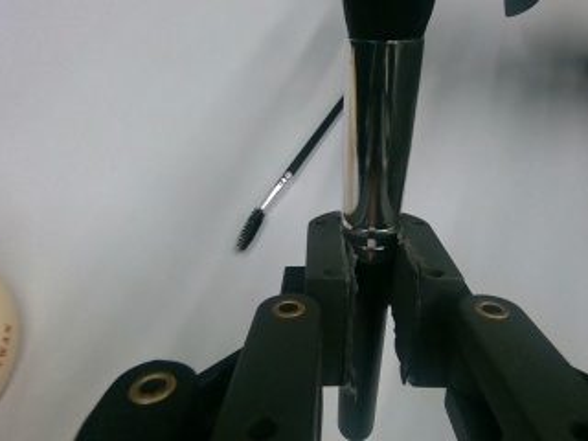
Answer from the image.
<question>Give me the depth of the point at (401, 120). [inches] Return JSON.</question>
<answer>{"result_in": 3.2}</answer>
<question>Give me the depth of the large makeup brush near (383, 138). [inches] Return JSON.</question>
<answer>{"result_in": 3.2}</answer>
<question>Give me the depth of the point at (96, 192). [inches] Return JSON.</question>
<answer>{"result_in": 9.4}</answer>
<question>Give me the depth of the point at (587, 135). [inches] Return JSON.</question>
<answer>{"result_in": 11.0}</answer>
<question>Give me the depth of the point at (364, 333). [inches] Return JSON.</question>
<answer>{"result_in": 4.1}</answer>
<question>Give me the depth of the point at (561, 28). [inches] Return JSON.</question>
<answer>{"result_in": 13.5}</answer>
